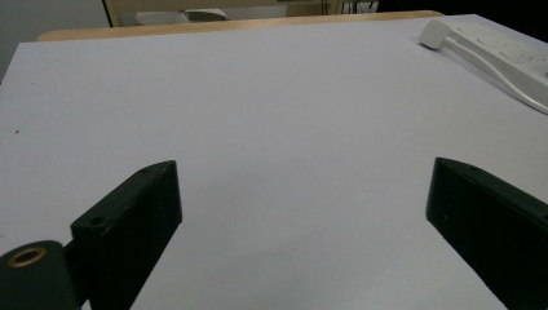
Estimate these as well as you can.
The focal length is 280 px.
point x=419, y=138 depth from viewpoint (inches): 10.5
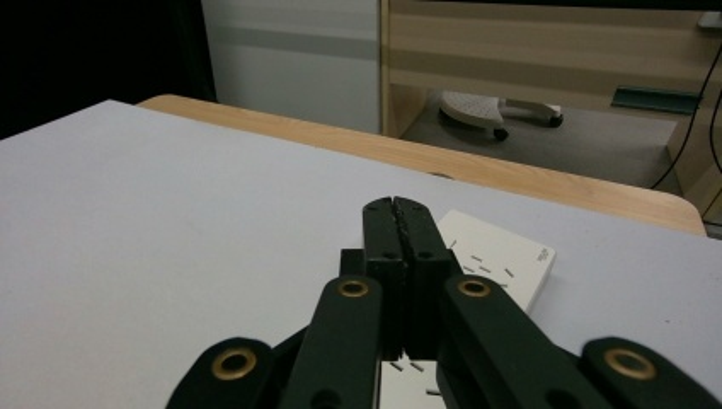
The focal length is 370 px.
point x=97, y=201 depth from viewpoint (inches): 14.7
